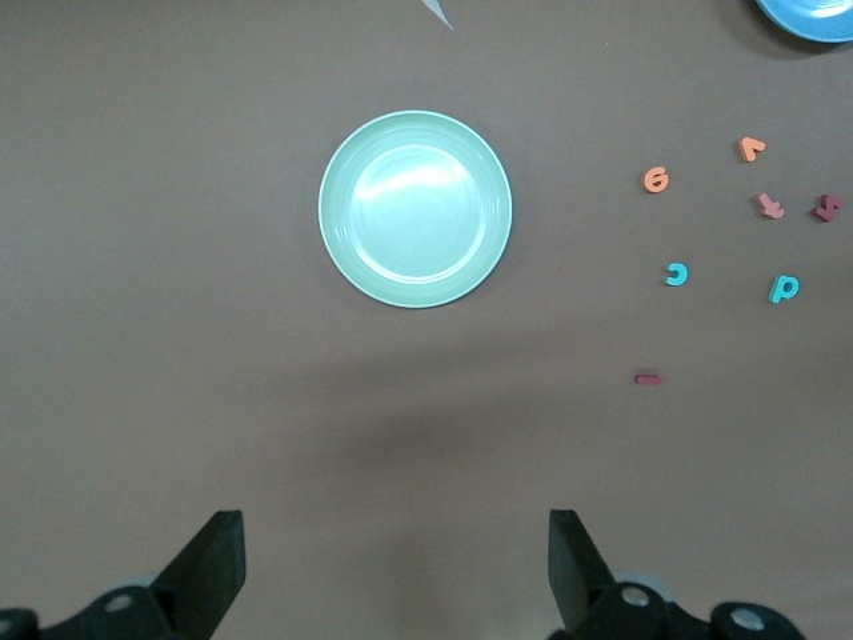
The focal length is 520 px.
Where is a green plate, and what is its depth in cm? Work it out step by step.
Location: (416, 200)
Opposite edges: (415, 111), (415, 307)
Span in pixels = 307 − 111 = 196 px
Physical span ≈ 19.8 cm
Depth = focal length × physical span / span in pixels = 520 × 19.8 / 196 = 52.5 cm
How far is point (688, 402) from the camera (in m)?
0.59
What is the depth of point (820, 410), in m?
0.60
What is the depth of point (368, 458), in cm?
59.5
